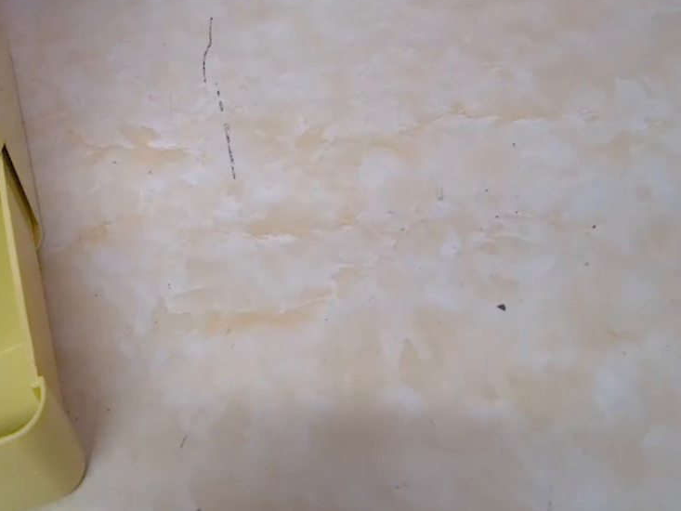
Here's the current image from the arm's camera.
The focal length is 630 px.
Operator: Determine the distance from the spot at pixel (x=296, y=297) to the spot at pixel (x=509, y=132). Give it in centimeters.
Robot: 15.0 cm
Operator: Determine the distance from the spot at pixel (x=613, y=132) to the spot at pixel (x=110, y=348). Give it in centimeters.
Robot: 27.5 cm
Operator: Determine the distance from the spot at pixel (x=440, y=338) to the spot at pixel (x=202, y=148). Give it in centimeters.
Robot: 16.0 cm
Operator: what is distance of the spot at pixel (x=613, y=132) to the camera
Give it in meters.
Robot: 0.377 m
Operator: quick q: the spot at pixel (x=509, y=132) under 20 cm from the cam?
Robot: No
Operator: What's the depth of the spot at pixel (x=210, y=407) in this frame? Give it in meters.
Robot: 0.258 m
